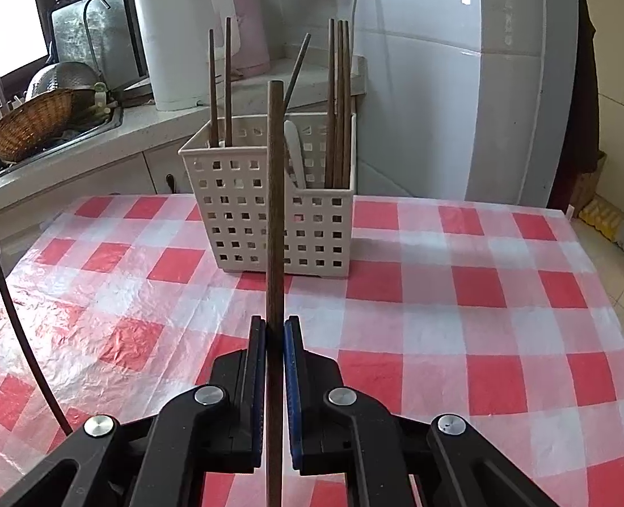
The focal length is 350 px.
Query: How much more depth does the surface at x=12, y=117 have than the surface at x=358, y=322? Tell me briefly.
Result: Looks like 9.8cm.
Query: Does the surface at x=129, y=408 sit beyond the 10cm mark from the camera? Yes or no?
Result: Yes
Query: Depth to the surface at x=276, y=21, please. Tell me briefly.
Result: That's 83.9cm.
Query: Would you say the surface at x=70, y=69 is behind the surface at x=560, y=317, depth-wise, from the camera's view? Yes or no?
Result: Yes
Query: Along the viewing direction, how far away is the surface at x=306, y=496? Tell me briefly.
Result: Roughly 20.1cm.
